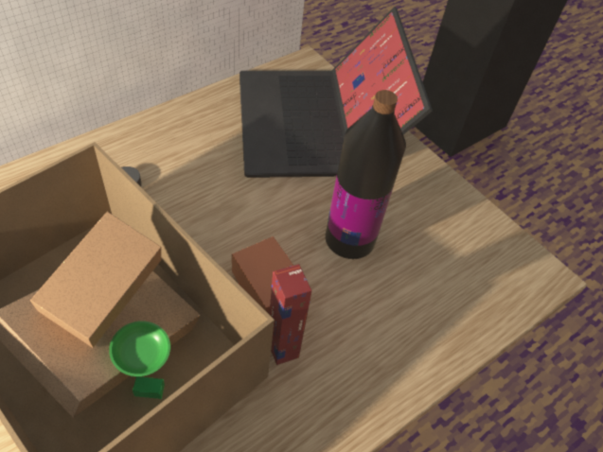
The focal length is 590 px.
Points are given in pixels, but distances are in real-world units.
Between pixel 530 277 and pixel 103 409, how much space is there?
70.7 cm

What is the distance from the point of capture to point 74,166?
866 millimetres

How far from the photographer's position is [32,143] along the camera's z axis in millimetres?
1118

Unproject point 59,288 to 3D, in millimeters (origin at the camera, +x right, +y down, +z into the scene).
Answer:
(-295, 77, 705)

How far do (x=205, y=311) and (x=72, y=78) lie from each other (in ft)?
1.728

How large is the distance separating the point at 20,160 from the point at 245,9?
54.3 cm

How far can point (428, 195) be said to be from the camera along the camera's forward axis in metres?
1.095

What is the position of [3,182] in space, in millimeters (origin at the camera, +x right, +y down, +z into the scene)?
(-530, -78, 1026)

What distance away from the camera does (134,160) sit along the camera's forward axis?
1085 mm

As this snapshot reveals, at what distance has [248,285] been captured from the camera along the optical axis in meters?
0.895

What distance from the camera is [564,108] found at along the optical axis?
2428 mm

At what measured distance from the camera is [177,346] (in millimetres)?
861

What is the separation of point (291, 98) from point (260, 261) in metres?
0.442

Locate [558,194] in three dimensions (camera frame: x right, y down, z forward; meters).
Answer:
(0.920, -0.113, 2.123)

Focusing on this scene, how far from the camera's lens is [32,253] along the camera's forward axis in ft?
3.010

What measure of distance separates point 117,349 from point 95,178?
11.88 inches

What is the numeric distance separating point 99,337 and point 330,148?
580 millimetres

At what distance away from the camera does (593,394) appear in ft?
5.430
